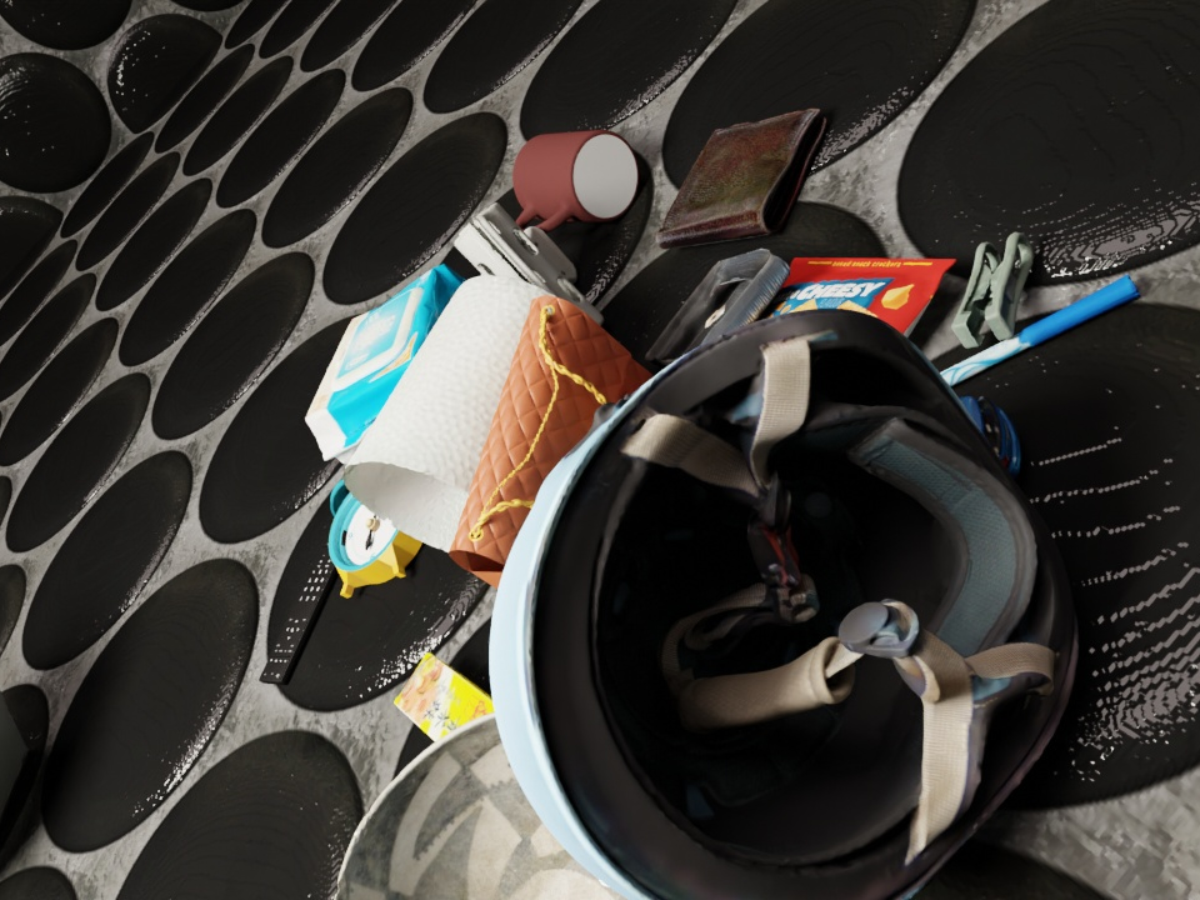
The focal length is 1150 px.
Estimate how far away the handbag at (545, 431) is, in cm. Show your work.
Opposite edges: (610, 335), (449, 555)
Physical size: about 16.8 cm
Apparent size = sqrt((610 - 449)^2 + (555 - 335)^2) = 273 px
Depth = focal length * physical size / apparent size = 1150 * 16.8 / 273 = 70.8 cm
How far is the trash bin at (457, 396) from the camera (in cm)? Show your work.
Opposite edges: (487, 274), (393, 526)
Physical size: about 18.4 cm
Apparent size = sqrt((487 - 393)^2 + (526 - 274)^2) = 269 px
Depth = focal length * physical size / apparent size = 1150 * 18.4 / 269 = 78.7 cm
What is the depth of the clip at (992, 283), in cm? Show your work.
Opposite edges: (1014, 232), (975, 348)
Physical size: about 6.7 cm
Apparent size = sqrt((1014 - 975)^2 + (348 - 232)^2) = 122 px
Depth = focal length * physical size / apparent size = 1150 * 6.7 / 122 = 63.2 cm
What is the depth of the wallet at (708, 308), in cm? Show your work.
Opposite edges: (760, 249), (664, 366)
Physical size: about 9.8 cm
Apparent size = sqrt((760 - 664)^2 + (366 - 249)^2) = 151 px
Depth = focal length * physical size / apparent size = 1150 * 9.8 / 151 = 74.6 cm
